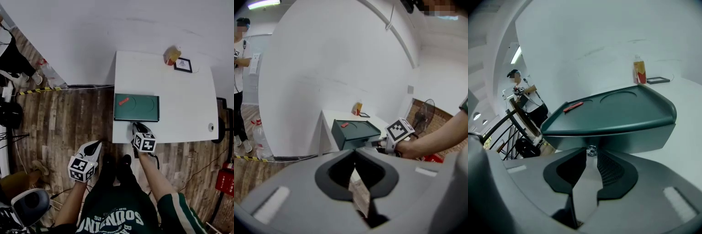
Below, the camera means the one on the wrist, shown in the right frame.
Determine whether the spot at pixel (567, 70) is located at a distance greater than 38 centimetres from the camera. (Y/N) Y
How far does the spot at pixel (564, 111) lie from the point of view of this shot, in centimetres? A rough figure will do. 18 centimetres
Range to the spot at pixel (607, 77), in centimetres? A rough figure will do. 43 centimetres
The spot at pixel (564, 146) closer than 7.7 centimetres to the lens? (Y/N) N
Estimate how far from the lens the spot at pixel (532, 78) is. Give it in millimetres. 600 millimetres
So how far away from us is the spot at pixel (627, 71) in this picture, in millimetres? 357 millimetres
